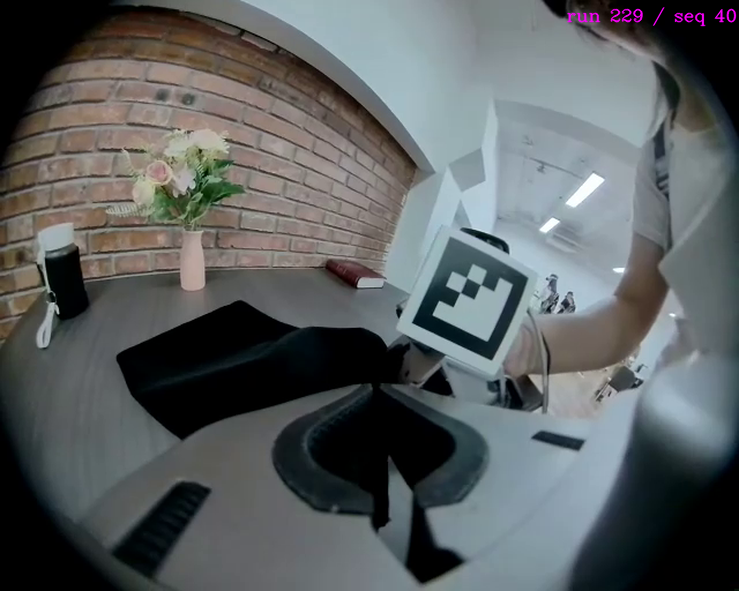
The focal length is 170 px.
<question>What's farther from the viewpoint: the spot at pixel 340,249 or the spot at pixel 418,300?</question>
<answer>The spot at pixel 340,249.</answer>
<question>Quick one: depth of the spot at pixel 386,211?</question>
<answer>35.5 inches.</answer>
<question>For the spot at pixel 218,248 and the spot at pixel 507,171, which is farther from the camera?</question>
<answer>The spot at pixel 507,171.</answer>
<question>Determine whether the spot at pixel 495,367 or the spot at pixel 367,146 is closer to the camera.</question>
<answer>The spot at pixel 495,367.</answer>
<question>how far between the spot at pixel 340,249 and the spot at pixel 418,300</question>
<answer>29.0 inches.</answer>
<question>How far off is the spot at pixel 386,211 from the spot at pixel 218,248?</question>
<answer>31.4 inches.</answer>
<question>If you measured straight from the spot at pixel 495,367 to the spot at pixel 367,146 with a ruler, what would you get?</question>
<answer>34.2 inches.</answer>
